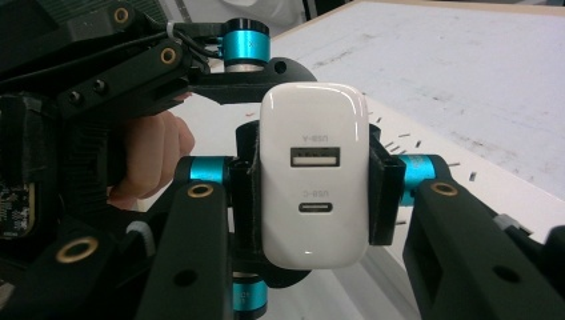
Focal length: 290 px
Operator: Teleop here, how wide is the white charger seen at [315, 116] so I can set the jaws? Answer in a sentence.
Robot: Edge to edge, the white charger seen at [315, 116] spans 3.2 centimeters.
